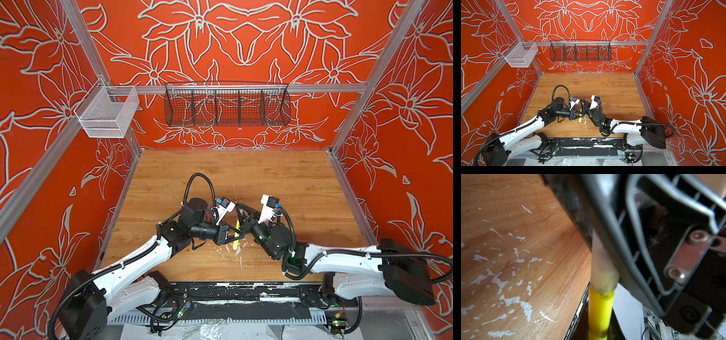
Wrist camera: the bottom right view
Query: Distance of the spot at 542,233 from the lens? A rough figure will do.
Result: 279 mm
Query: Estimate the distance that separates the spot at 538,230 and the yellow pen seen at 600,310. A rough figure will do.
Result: 293 mm
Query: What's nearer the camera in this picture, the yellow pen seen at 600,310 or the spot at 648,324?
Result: The yellow pen seen at 600,310
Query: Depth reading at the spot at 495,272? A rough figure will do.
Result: 181 mm
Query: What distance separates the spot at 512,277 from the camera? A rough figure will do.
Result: 196 mm
